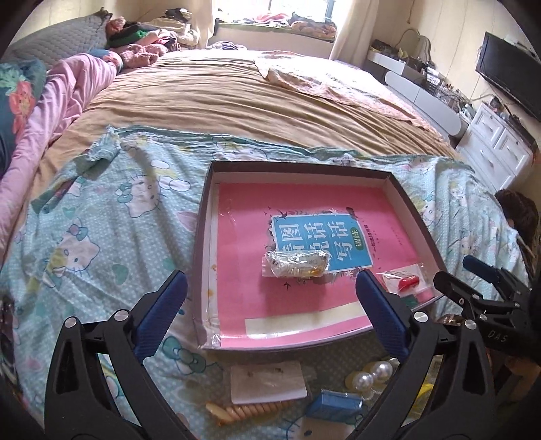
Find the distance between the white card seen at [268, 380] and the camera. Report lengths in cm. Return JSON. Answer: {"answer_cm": 13.9}
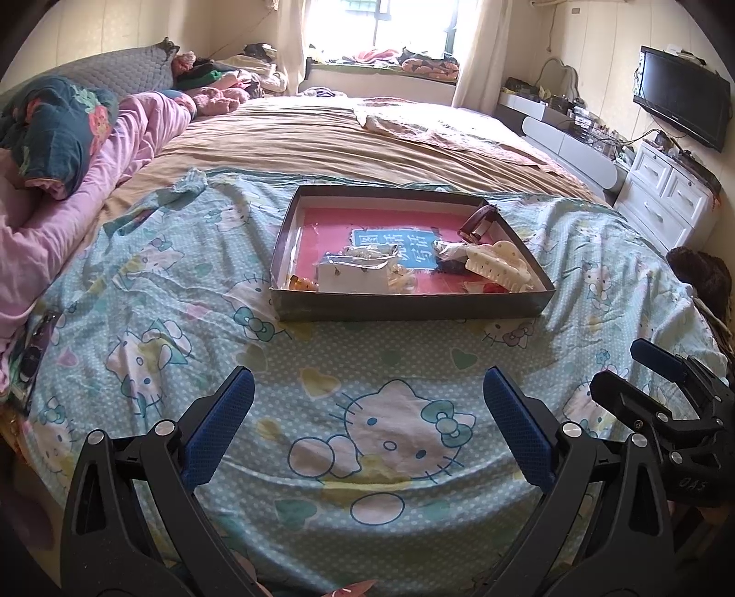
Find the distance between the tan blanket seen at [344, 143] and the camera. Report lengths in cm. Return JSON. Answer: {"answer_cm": 67.1}
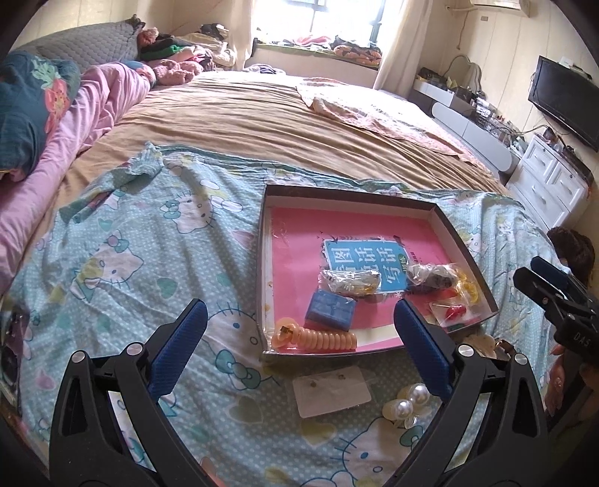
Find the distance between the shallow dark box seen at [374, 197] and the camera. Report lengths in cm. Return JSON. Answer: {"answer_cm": 34.1}
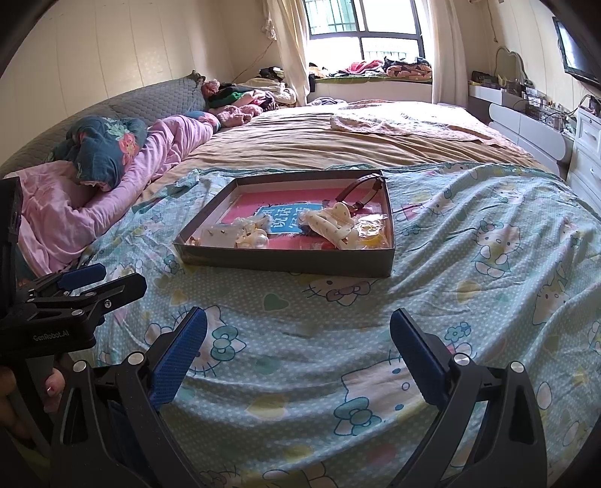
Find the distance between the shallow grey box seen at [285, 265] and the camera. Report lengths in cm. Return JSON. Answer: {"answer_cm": 27.1}
